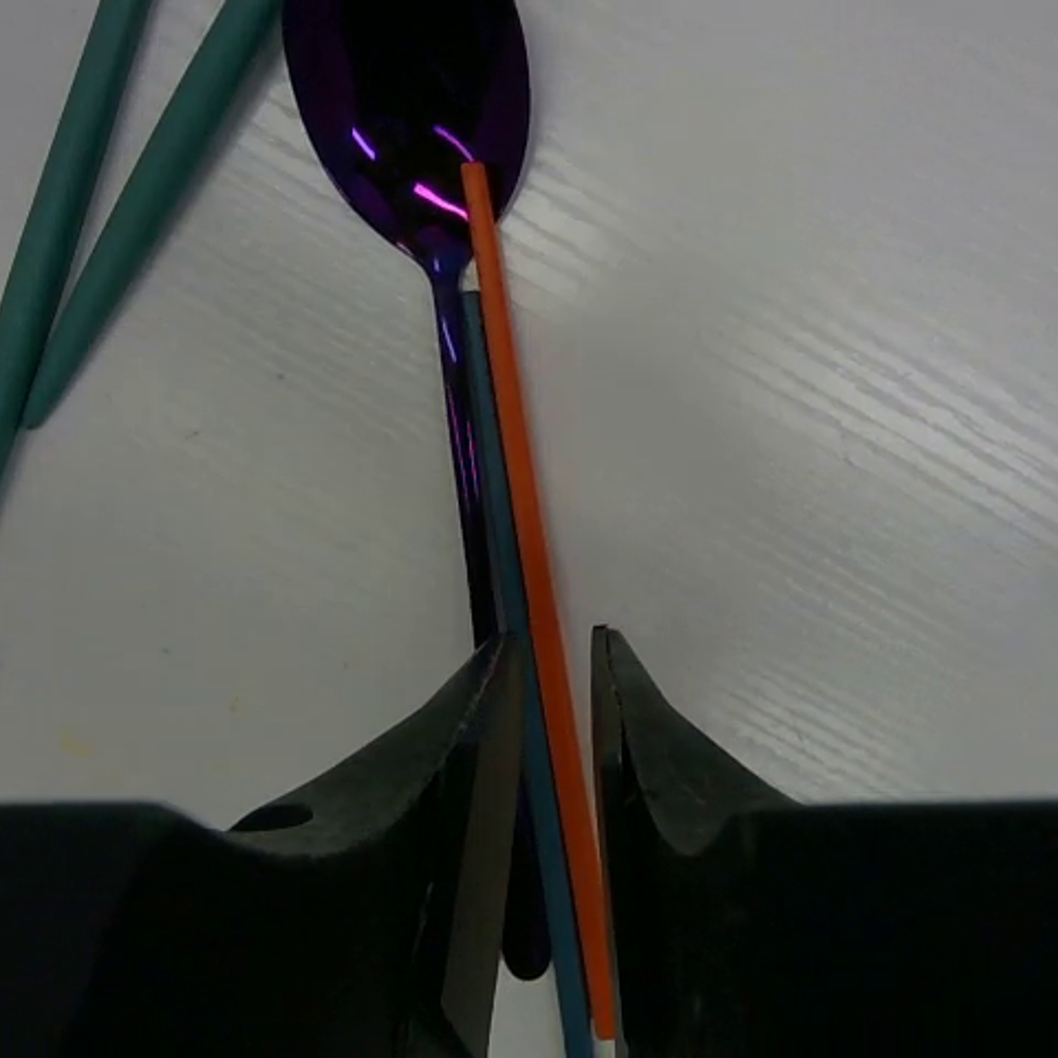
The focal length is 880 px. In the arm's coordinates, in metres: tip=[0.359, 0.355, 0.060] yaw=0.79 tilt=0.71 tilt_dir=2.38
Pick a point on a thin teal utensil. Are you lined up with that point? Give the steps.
Thin teal utensil: at (104, 67)
Going straight down, the gripper lands at: (562, 612)
Offset right in the picture ≈ -0.077 m
Offset up in the picture ≈ 0.100 m
Picture right, in the arm's axes = (cos(yaw), sin(yaw)) = (cos(0.79), sin(0.79)) = (0.704, 0.710)
Picture up, in the arm's axes = (-sin(yaw), cos(yaw)) = (-0.710, 0.704)
Move = offset right × picture right + offset up × picture up = -0.077 × (0.704, 0.710) + 0.100 × (-0.710, 0.704) = (-0.125, 0.016) m
Target = tip + move = (0.359, 0.355) + (-0.125, 0.016) = (0.234, 0.371) m
Length of the move = √((-0.125)² + 0.016²) = 0.126 m
Lined up (within 0.02 m)? 0.126 ≥ 0.02, so no
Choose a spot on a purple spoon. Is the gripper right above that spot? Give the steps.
Purple spoon: at (408, 87)
Going straight down, the gripper lands at: (562, 612)
Offset right in the picture ≈ -0.022 m
Offset up in the picture ≈ 0.093 m
Picture right, in the arm's axes = (cos(yaw), sin(yaw)) = (cos(0.79), sin(0.79)) = (0.704, 0.710)
Picture up, in the arm's axes = (-sin(yaw), cos(yaw)) = (-0.710, 0.704)
Move = offset right × picture right + offset up × picture up = -0.022 × (0.704, 0.710) + 0.093 × (-0.710, 0.704) = (-0.082, 0.050) m
Target = tip + move = (0.359, 0.355) + (-0.082, 0.050) = (0.277, 0.405) m
Length of the move = √((-0.082)² + 0.050²) = 0.096 m
Lined up (within 0.02 m)? 0.096 ≥ 0.02, so no
